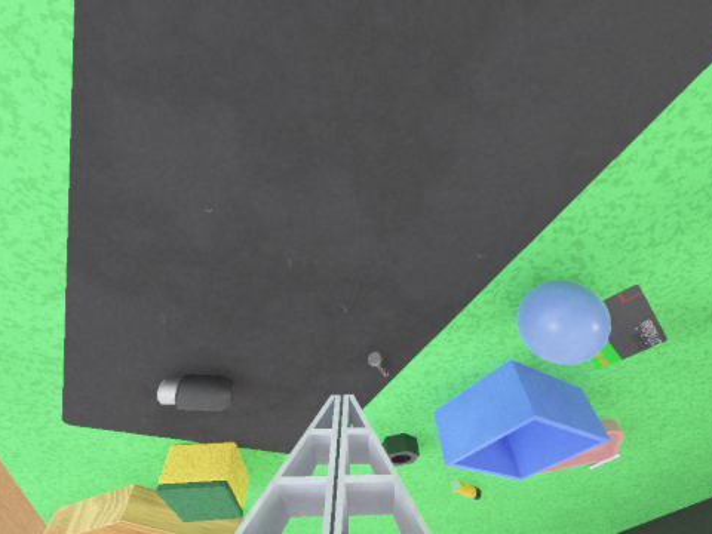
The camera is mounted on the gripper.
Q: I need to know: is the tray at x=509, y=410 nearer the camera than the battery at x=466, y=490 is?
A: yes
Q: Taking depth into account, what's the distance between the battery at x=466, y=490 and the nut at x=401, y=447?
A: 171 mm
Q: Give the depth of the sponge at x=203, y=481 relative to the camera.
A: 307 mm
